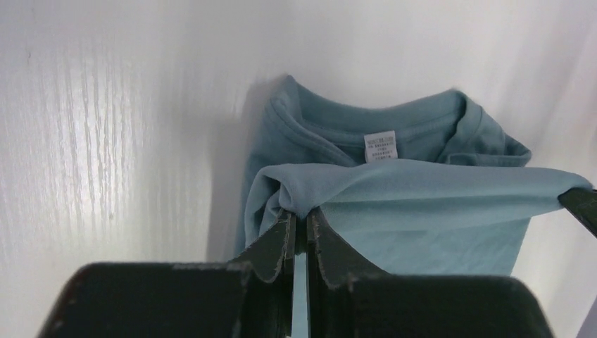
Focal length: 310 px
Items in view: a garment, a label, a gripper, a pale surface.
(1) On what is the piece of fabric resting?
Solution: The fabric is resting on a pale, flat surface.
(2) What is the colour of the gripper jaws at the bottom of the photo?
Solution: Black
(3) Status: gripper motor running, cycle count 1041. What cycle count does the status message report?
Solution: The status message reports a cycle count of 1041.
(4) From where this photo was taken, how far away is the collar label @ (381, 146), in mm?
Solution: 225
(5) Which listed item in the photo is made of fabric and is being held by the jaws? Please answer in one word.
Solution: Garment
